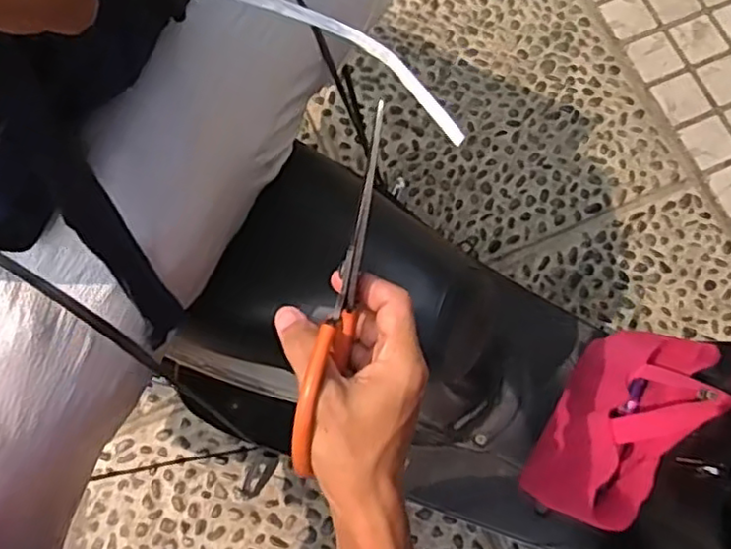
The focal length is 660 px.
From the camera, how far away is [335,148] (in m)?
1.629

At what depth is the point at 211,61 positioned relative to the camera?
1.698 ft

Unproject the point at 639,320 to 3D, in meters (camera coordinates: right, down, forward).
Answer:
(0.625, 0.103, 1.464)

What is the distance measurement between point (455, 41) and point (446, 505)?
1.164 m

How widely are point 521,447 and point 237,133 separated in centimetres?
76.1

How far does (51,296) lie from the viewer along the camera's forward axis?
50.0 centimetres

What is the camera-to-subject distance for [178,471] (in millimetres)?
1424

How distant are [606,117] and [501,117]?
26.9 cm

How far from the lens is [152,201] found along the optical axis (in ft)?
1.655

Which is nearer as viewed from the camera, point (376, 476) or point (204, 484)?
point (376, 476)

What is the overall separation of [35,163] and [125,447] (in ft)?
3.929

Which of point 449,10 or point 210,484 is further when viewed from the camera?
point 449,10

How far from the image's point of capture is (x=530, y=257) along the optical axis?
59.65 inches

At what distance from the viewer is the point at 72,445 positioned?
1.904 ft

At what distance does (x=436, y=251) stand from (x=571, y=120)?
107.7 centimetres

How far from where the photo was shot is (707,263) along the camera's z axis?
1.495m

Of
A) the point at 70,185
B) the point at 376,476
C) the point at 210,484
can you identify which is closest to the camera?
the point at 376,476

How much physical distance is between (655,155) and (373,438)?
4.867ft

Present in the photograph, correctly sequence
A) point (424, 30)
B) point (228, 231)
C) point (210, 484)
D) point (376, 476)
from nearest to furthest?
point (376, 476) → point (228, 231) → point (210, 484) → point (424, 30)

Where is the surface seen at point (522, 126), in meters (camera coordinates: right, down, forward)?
(0.396, -0.372, 1.615)

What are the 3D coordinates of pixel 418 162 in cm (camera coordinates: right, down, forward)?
(13.2, -27.4, 159.4)

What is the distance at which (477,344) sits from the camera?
73.9 cm

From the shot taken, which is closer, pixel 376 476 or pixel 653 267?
pixel 376 476
